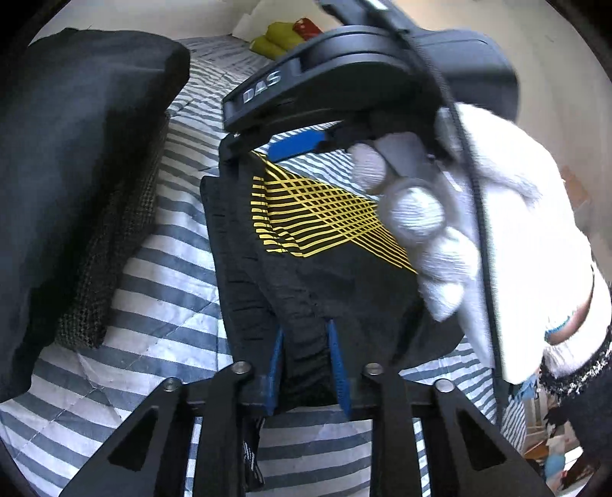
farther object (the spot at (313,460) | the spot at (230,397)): The spot at (313,460)
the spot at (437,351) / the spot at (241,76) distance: 655 mm
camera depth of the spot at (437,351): 229 mm
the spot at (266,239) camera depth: 147 mm
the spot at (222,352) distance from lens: 129 mm
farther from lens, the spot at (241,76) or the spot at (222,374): The spot at (241,76)
